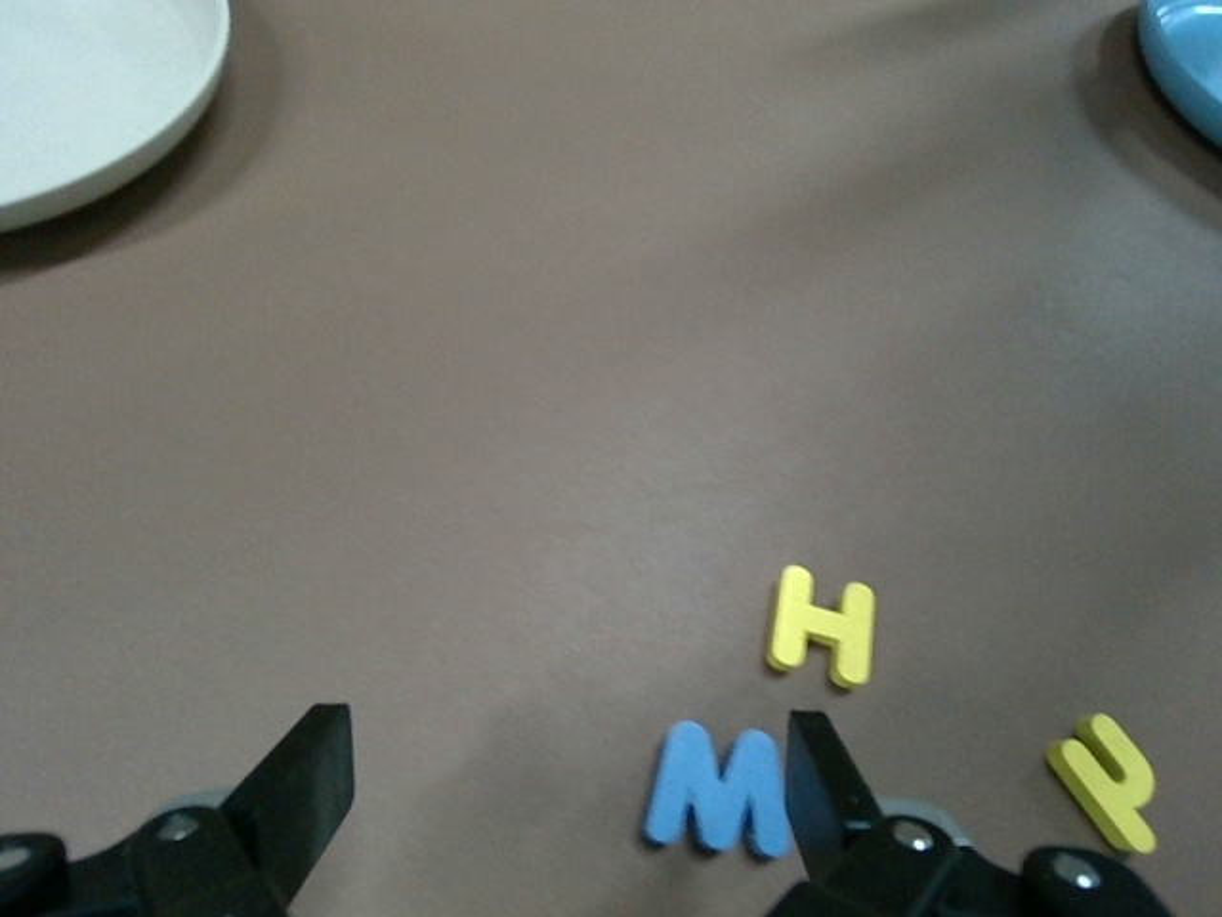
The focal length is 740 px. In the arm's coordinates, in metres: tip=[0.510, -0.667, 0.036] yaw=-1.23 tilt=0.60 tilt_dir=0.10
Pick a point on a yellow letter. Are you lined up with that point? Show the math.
Yellow letter: at (799, 621)
Going straight down, the gripper lands at: (556, 768)
Error right in the image ≈ 0.073 m
Error up in the image ≈ 0.040 m
Image right, in the arm's axes = (cos(yaw), sin(yaw)) = (cos(-1.23), sin(-1.23)) = (0.334, -0.942)
Image up, in the arm's axes = (-sin(yaw), cos(yaw)) = (0.942, 0.334)
Move = error right × image right + error up × image up = 0.073 × (0.334, -0.942) + 0.040 × (0.942, 0.334) = (0.062, -0.055) m
New position = tip + move = (0.510, -0.667) + (0.062, -0.055) = (0.572, -0.722) m
Length of the move = √(0.062² + (-0.055)²) = 0.083 m
Lined up (within 0.02 m)? 0.083 ≥ 0.02, so no
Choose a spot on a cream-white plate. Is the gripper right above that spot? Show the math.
Cream-white plate: at (107, 81)
Going straight down, the gripper lands at: (556, 768)
Error right in the image ≈ -0.181 m
Error up in the image ≈ 0.249 m
Image right, in the arm's axes = (cos(yaw), sin(yaw)) = (cos(-1.23), sin(-1.23)) = (0.334, -0.942)
Image up, in the arm's axes = (-sin(yaw), cos(yaw)) = (0.942, 0.334)
Move = error right × image right + error up × image up = -0.181 × (0.334, -0.942) + 0.249 × (0.942, 0.334) = (0.174, 0.254) m
New position = tip + move = (0.510, -0.667) + (0.174, 0.254) = (0.684, -0.413) m
Length of the move = √(0.174² + 0.254²) = 0.308 m
Lined up (within 0.02 m)? 0.308 ≥ 0.02, so no
